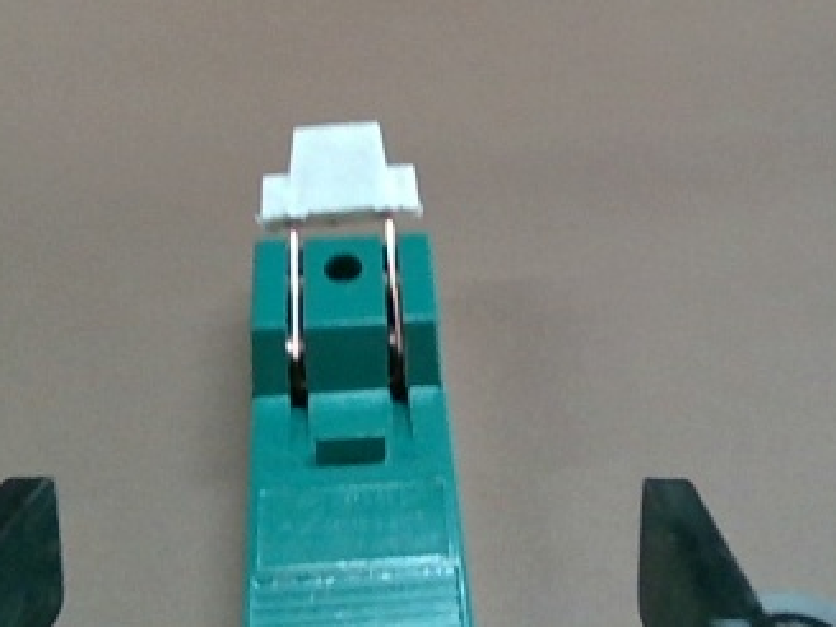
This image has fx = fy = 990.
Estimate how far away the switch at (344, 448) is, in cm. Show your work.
Real span ~ 4.2 cm
Endpoints: (251, 448), (452, 448)
Span in pixels = 452 - 251 = 201 px
Depth = focal length * real span / span in pixels = 990 * 4.2 / 201 = 20.7 cm
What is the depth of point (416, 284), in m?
0.220
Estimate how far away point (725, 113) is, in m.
0.343
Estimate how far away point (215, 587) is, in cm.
21.6
